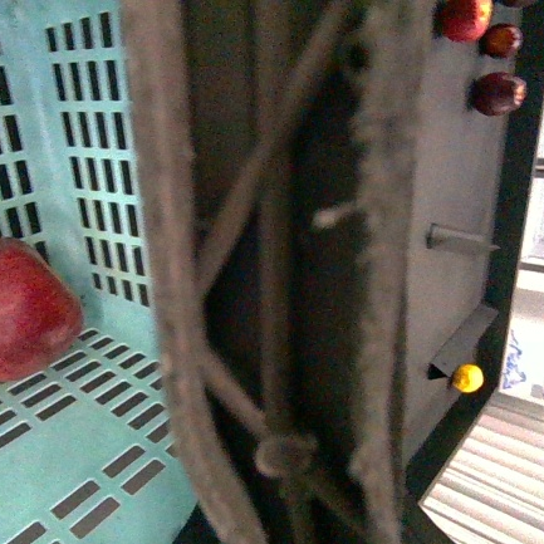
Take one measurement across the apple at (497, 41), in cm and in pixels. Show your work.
Actual span ~ 7.5 cm
Edge pixels: (480, 41), (522, 41)
Span in pixels = 522 - 480 = 42 px
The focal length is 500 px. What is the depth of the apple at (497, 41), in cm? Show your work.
Distance from the camera = focal length * actual span / span in pixels = 500 * 7.5 / 42 = 89.3 cm
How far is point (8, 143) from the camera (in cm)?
28.5
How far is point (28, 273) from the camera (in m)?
0.279
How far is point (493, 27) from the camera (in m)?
0.922
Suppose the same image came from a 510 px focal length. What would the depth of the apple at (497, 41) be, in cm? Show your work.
Distance from the camera = focal length * actual span / span in pixels = 510 * 7.5 / 42 = 91.1 cm
